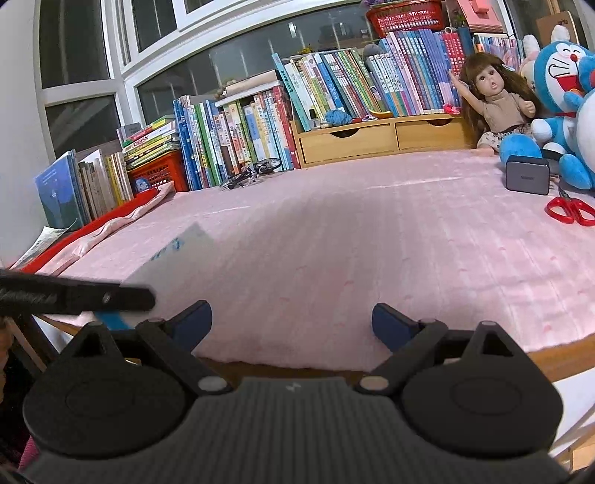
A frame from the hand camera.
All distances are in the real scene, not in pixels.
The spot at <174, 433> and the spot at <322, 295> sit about 16.6 centimeters from each other.
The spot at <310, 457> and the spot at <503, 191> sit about 37.6 centimeters from each other.
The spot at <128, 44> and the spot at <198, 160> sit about 80.0 centimeters from each other.
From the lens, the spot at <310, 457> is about 3.5 centimeters away.
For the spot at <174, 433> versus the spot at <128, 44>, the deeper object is the spot at <128, 44>.
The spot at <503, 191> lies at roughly 28.1 centimeters from the camera.
